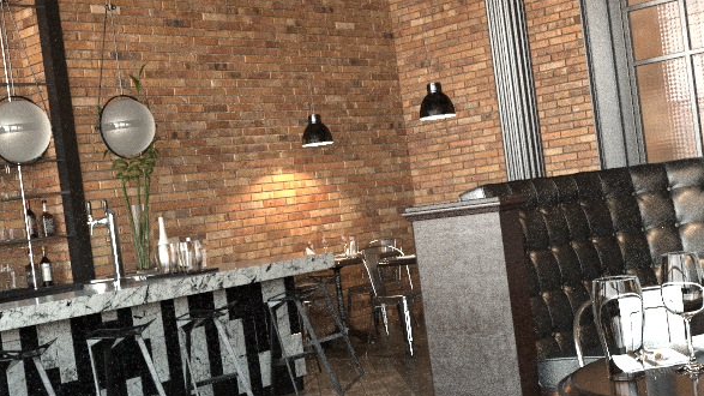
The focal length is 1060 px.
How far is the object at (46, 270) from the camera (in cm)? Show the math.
Endpoints: (44, 248), (50, 287)
Physical size: about 29.5 cm
Size in pixels = sqrt((50 - 44)^2 + (287 - 248)^2) = 39 px
Depth = focal length * physical size / size in pixels = 1060 * 29.5 / 39 = 801.8 cm
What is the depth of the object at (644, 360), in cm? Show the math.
Endpoints: (613, 364), (686, 355)
Physical size: about 16.1 cm
Size in pixels = sqrt((686 - 613)^2 + (364 - 355)^2) = 74 px
Depth = focal length * physical size / size in pixels = 1060 * 16.1 / 74 = 230.6 cm
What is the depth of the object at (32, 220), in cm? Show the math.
Endpoints: (26, 202), (31, 239)
Physical size: about 28.0 cm
Size in pixels = sqrt((31 - 26)^2 + (239 - 202)^2) = 37 px
Depth = focal length * physical size / size in pixels = 1060 * 28.0 / 37 = 802.2 cm
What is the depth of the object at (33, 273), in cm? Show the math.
Endpoints: (31, 260), (35, 289)
Physical size: about 21.3 cm
Size in pixels = sqrt((35 - 31)^2 + (289 - 260)^2) = 29 px
Depth = focal length * physical size / size in pixels = 1060 * 21.3 / 29 = 778.6 cm
